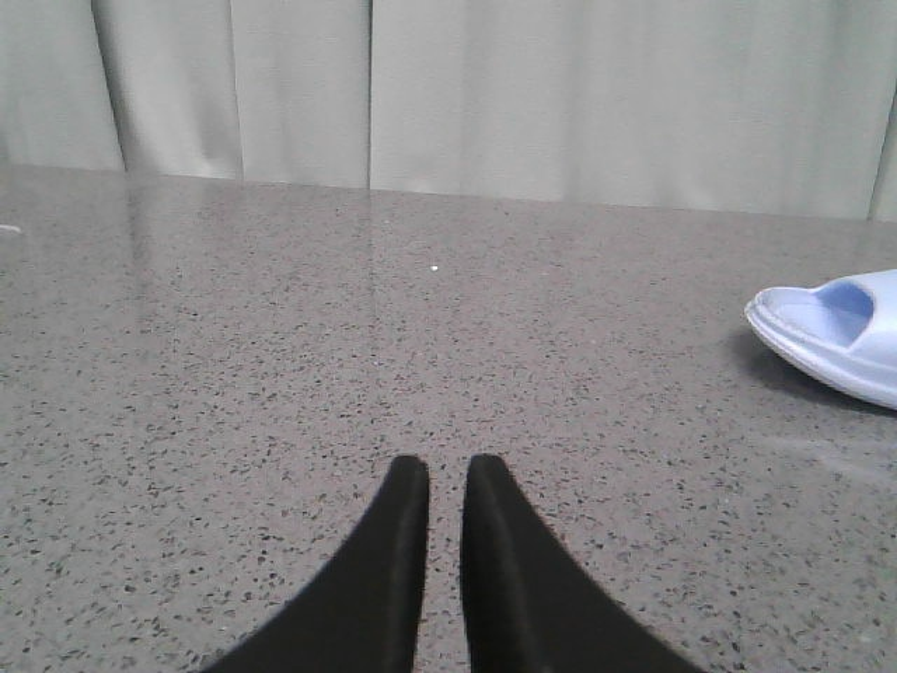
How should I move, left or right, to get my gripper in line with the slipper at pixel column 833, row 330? Right, that's it.
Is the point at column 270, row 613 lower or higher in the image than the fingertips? The point at column 270, row 613 is lower in the image.
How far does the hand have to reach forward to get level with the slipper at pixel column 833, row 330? 0.208 metres more.
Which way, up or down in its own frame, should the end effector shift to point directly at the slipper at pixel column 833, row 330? You'd move down.
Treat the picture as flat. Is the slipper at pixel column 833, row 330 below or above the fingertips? In the picture, the slipper at pixel column 833, row 330 is above the fingertips.
